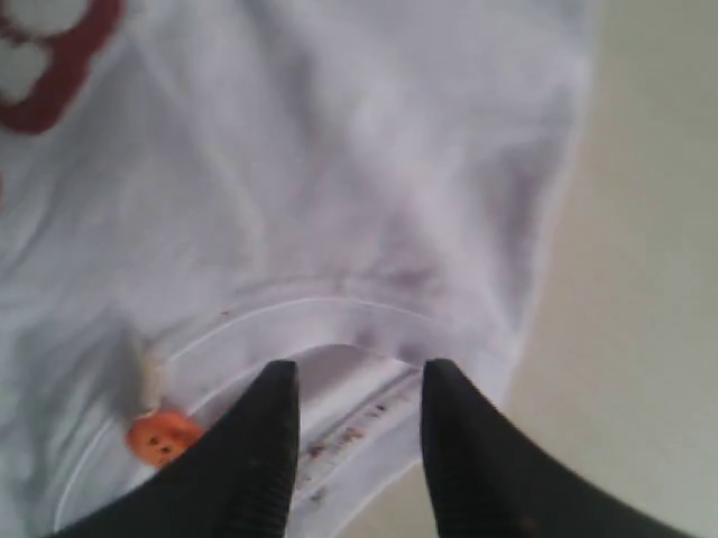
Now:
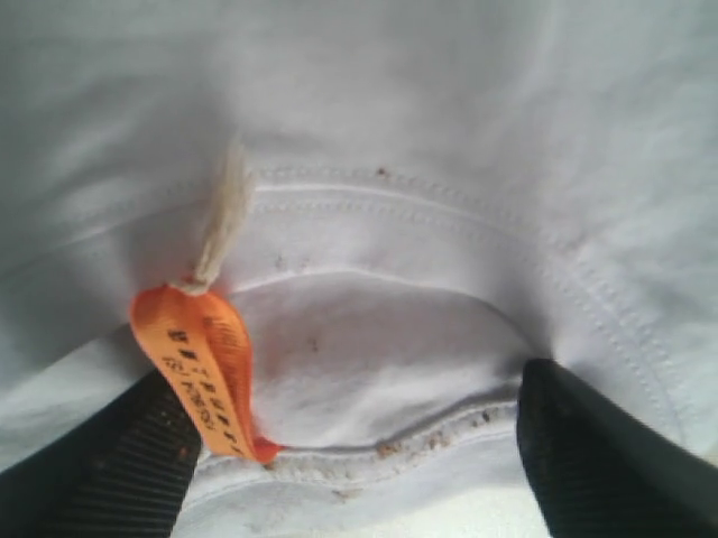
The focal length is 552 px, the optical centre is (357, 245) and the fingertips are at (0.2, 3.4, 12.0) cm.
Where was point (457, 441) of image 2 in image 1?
[368, 430]
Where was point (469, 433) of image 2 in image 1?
[375, 422]
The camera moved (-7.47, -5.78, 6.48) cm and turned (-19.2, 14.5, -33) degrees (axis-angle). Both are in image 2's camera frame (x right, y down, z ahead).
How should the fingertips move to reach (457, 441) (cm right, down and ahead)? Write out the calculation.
In image 1: (368, 430)
Lens distortion: small
With the camera's turn undone = (368, 430) rotated by (19.2, -14.5, 33) degrees = (184, 188)
Parallax in x = 184 - 457 = -273 px
Pixels from centre = 184 - 357 = -173 px
Depth = (focal length * move right - pixels from centre * move ahead) / parallax = (552 * (-7.47) - (-173) * 6.48) / (-273) = (-4123.44 - (-1121.04)) / (-273) = -3002.4 / (-273) = 11.0 cm
Right of the camera = (x - centre x) * depth / focal length = (457 - 357) * 11.0 / 552 = 2.0 cm
Down from the camera = (y - centre y) * depth / focal length = (441 - 245) * 11.0 / 552 = 3.9 cm
From the fingertips = (right, down, depth) - fingertips = (2.0, 3.9, 11.0) - (0.2, 3.4, 12.0) = (1.8, 0.5, -1.0) cm
Would closing now pinch that exact spot? yes
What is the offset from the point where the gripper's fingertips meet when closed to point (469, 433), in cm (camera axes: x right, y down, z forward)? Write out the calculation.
In image 1: (375, 422)
Lens distortion: small
With the camera's turn undone = (375, 422) rotated by (19.2, -14.5, 33) degrees = (194, 185)
Parallax in x = 194 - 469 = -275 px
Pixels from centre = 194 - 357 = -163 px
Depth = (focal length * move right - pixels from centre * move ahead) / parallax = (552 * (-7.47) - (-163) * 6.48) / (-275) = (-4123.44 - (-1056.24)) / (-275) = -3067.2 / (-275) = 11.2 cm
Right of the camera = (x - centre x) * depth / focal length = (469 - 357) * 11.2 / 552 = 2.3 cm
Down from the camera = (y - centre y) * depth / focal length = (433 - 245) * 11.2 / 552 = 3.8 cm
From the fingertips = (right, down, depth) - fingertips = (2.3, 3.8, 11.2) - (0.2, 3.4, 12.0) = (2.1, 0.4, -0.8) cm
Would closing now pinch that exact spot? maybe
